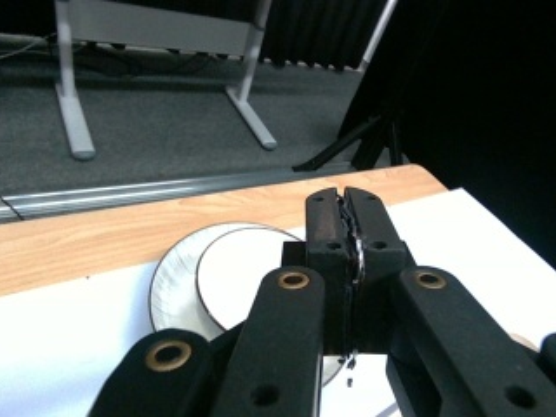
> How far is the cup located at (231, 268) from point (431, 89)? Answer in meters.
1.36 m.
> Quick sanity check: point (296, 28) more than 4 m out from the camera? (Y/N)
N.
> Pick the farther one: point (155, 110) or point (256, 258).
Point (155, 110).
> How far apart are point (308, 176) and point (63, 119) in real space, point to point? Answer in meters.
0.96 m.
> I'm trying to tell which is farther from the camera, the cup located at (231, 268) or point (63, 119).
Point (63, 119).
